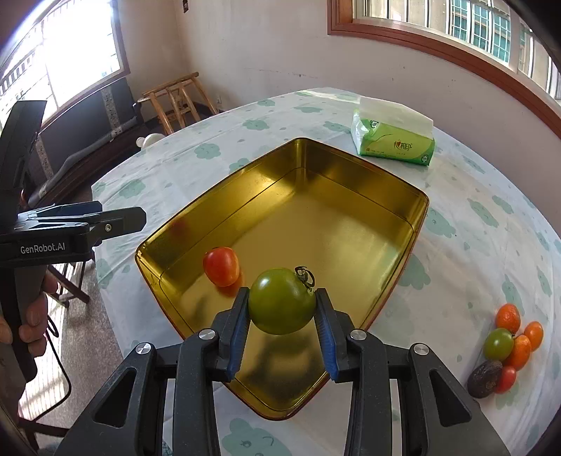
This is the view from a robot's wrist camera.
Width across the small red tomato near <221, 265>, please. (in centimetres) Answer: 3.1 centimetres
